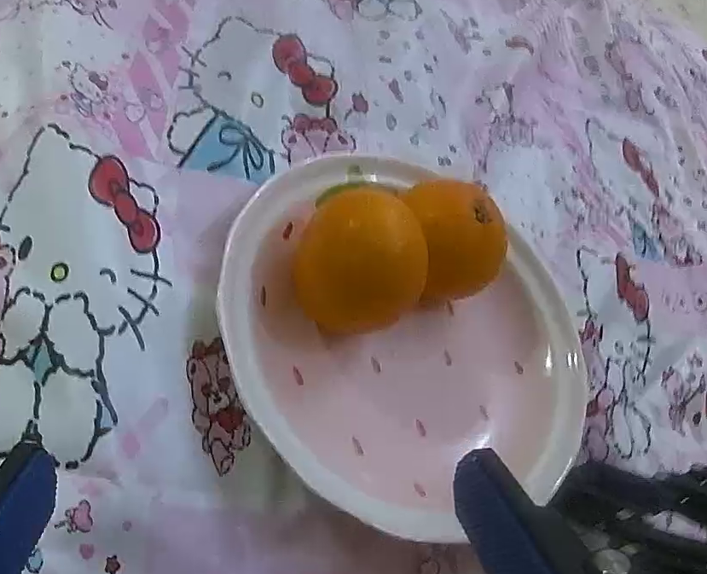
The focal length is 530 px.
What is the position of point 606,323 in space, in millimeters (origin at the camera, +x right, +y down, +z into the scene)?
(166, 22, 312)

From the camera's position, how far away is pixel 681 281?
0.38 m

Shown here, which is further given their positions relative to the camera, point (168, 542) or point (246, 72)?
point (246, 72)

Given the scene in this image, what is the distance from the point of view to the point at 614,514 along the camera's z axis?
0.21 metres

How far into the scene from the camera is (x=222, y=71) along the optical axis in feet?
0.90

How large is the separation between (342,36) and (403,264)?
20.8cm

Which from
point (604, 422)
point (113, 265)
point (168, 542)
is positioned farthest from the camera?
point (604, 422)

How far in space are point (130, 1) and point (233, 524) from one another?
0.29 m

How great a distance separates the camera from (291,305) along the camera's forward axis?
0.23m

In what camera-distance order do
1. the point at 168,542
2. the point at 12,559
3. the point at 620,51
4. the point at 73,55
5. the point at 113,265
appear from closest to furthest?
the point at 12,559, the point at 168,542, the point at 113,265, the point at 73,55, the point at 620,51

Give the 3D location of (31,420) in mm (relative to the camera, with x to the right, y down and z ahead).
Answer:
(-108, 45, 149)

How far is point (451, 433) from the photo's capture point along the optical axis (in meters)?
0.24

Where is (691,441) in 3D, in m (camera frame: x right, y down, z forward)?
(0.256, 0.107, 0.318)

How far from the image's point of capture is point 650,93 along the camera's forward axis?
0.51m

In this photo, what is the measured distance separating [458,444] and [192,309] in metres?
0.14

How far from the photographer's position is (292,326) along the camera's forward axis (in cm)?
23.1

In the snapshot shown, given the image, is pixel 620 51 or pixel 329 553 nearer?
pixel 329 553

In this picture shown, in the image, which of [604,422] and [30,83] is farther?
[604,422]

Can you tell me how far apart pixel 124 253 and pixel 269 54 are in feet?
0.57

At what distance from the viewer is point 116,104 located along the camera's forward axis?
0.23 meters

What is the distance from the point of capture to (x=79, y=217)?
0.18 metres

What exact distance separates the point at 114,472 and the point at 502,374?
0.654 feet

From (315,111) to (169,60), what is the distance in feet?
0.29
